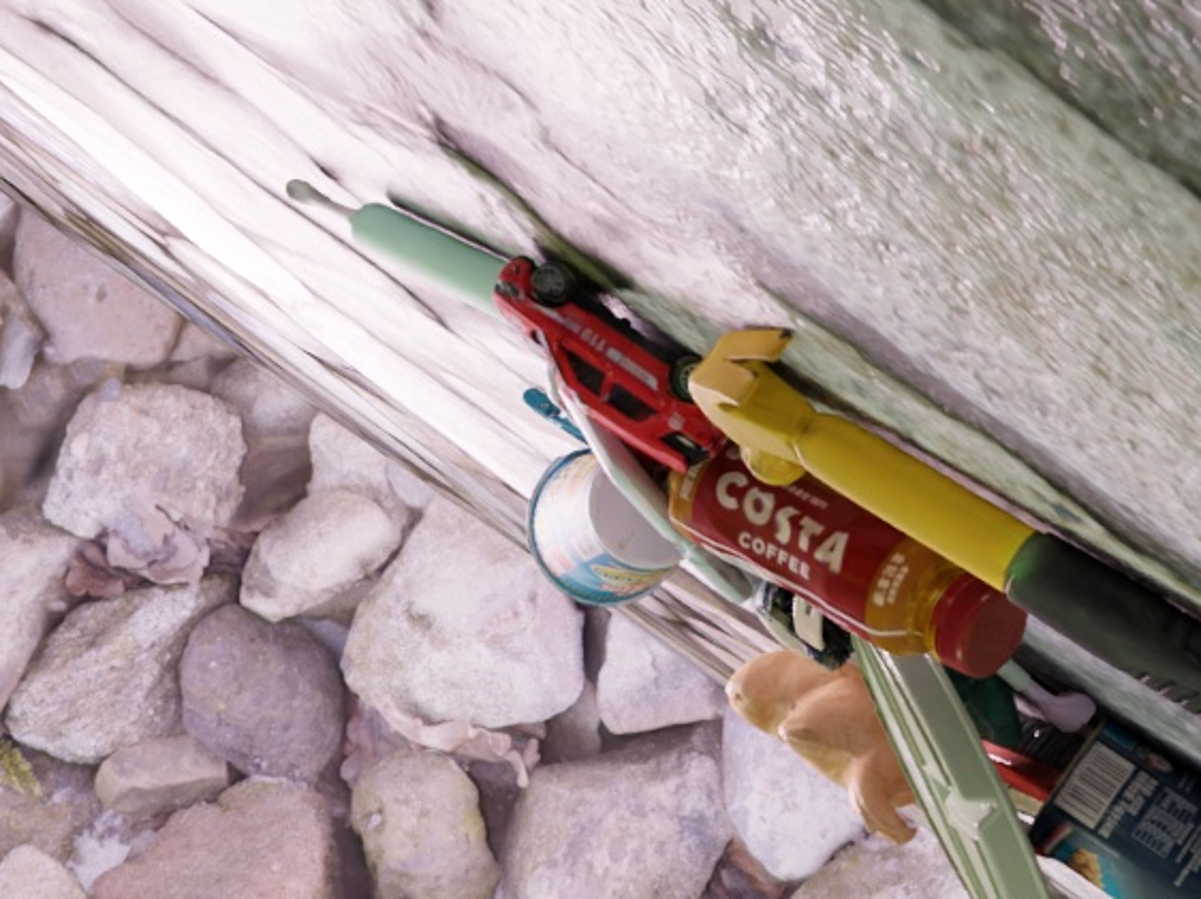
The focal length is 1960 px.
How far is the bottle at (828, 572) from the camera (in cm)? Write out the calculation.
Edges: (686, 471), (1009, 660)
Real size ≈ 15.9 cm
Apparent size = √((1009 − 686)² + (660 − 471)²) = 374 px
Distance from the camera = focal length × real size ÷ apparent size = 1960 × 15.9 ÷ 374 = 83.3 cm
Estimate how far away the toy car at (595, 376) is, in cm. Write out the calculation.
Edges: (506, 261), (717, 453)
Real size ≈ 12.1 cm
Apparent size = √((717 − 506)² + (453 − 261)²) = 285 px
Distance from the camera = focal length × real size ÷ apparent size = 1960 × 12.1 ÷ 285 = 83.2 cm
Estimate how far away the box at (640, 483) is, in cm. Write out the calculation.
Edges: (548, 385), (745, 606)
Real size ≈ 14.6 cm
Apparent size = √((745 − 548)² + (606 − 385)²) = 296 px
Distance from the camera = focal length × real size ÷ apparent size = 1960 × 14.6 ÷ 296 = 96.7 cm
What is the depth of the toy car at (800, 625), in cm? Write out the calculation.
Edges: (751, 598), (851, 657)
Real size ≈ 6.6 cm
Apparent size = √((851 − 751)² + (657 − 598)²) = 116 px
Distance from the camera = focal length × real size ÷ apparent size = 1960 × 6.6 ÷ 116 = 111.5 cm
